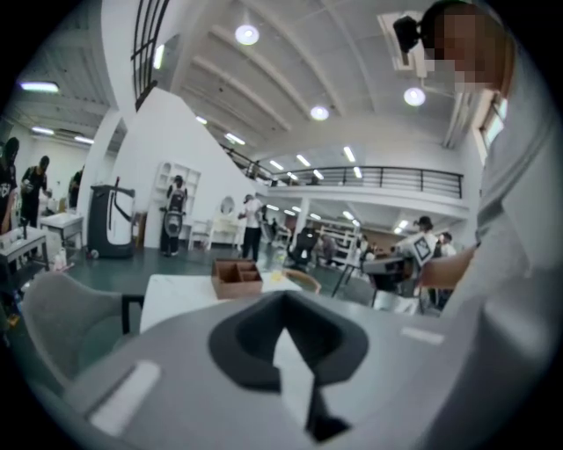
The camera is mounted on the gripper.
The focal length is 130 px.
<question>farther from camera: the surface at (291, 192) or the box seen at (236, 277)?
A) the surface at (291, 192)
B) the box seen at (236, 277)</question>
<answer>A</answer>
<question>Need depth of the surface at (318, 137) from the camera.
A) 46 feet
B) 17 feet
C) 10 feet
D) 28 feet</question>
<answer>B</answer>
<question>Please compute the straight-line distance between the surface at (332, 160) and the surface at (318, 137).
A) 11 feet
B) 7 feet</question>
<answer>B</answer>
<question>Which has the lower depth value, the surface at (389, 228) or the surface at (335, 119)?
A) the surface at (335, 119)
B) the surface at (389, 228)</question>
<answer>A</answer>
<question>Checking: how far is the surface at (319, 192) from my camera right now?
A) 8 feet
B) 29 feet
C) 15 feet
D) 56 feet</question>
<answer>C</answer>
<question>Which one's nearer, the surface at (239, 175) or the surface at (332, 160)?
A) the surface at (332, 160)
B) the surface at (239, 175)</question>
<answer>B</answer>
